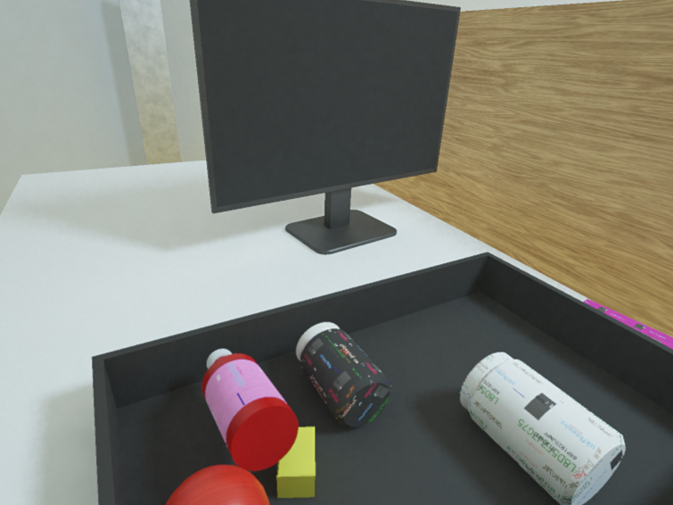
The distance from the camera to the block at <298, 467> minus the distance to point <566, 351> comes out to -22 cm.
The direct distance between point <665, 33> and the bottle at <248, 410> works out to 90 cm.
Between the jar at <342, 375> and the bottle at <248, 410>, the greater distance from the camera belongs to the jar.
